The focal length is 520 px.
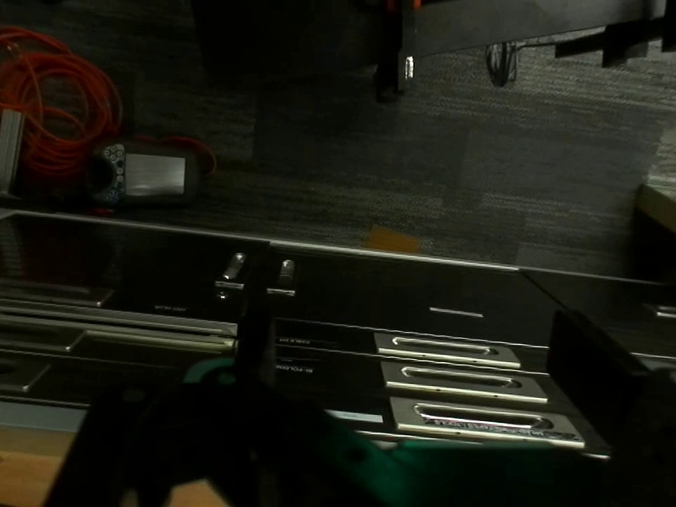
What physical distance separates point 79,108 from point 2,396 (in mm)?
964

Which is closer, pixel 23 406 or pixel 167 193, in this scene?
pixel 23 406

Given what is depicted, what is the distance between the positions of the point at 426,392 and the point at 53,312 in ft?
1.606

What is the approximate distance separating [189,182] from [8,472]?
3.114 ft

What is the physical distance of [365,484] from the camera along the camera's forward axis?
7.7 centimetres

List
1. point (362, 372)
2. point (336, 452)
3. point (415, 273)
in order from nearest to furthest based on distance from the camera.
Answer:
point (336, 452), point (362, 372), point (415, 273)

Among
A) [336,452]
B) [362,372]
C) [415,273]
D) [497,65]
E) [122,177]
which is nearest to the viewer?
[336,452]

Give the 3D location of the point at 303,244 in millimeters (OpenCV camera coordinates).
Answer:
(-80, -20, 1195)

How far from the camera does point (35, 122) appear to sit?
119.3 centimetres

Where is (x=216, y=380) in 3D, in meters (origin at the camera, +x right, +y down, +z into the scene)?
(-0.027, 0.028, 0.113)

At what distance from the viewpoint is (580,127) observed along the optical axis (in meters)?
1.318

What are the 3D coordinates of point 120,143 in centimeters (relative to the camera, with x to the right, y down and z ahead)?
(-52.1, -26.4, 121.7)

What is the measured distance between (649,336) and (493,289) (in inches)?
10.79

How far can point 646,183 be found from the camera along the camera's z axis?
1367 mm

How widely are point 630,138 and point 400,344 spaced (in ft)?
3.210

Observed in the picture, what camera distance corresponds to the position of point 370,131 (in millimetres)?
1308

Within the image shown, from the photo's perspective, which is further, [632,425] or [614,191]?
[614,191]

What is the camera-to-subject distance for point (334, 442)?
3.46 inches

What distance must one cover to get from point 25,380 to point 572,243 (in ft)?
4.291

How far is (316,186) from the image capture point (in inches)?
53.10

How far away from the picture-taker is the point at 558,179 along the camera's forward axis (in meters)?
1.355

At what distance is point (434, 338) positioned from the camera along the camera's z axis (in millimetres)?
776

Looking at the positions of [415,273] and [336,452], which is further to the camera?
[415,273]
